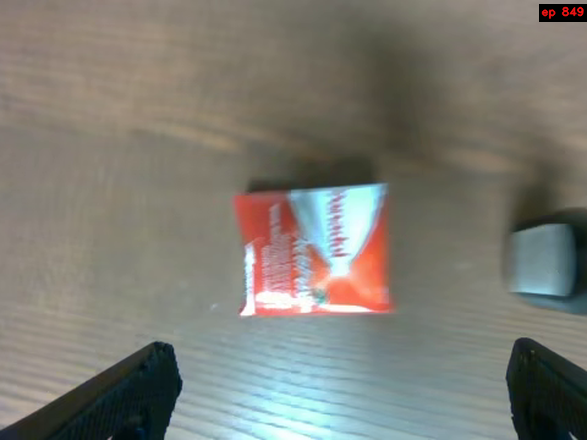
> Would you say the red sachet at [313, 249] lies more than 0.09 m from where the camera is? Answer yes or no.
yes
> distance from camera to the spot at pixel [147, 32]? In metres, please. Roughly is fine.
approximately 0.29 m
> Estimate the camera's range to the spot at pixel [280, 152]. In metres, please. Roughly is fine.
approximately 0.26 m
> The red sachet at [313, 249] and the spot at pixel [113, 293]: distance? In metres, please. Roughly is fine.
approximately 0.14 m
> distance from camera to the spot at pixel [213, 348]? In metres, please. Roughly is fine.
approximately 0.25 m
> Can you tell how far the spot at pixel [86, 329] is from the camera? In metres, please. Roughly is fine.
approximately 0.26 m
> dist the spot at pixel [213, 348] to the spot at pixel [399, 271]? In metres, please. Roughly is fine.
approximately 0.12 m
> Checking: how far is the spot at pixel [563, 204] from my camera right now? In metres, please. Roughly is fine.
approximately 0.23 m
